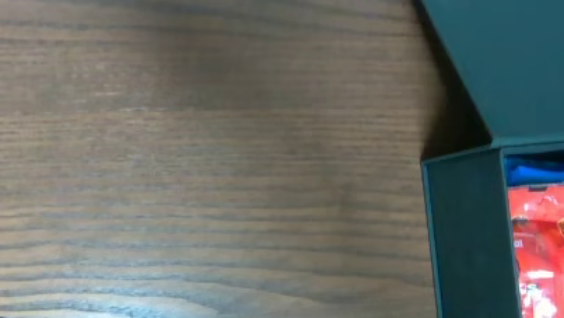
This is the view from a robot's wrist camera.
[request] Is the gap between the camera and the point at (420, 46) smaller than 510 mm? Yes or no?
[reply] Yes.
[request] Which one is closer up, the point at (14, 151) or the point at (449, 104)? Reply in plain English.
[reply] It looks like the point at (14, 151) is nearer.
[request] Let me know the depth of the point at (177, 31). Reply in plain English.
[reply] About 322 mm.
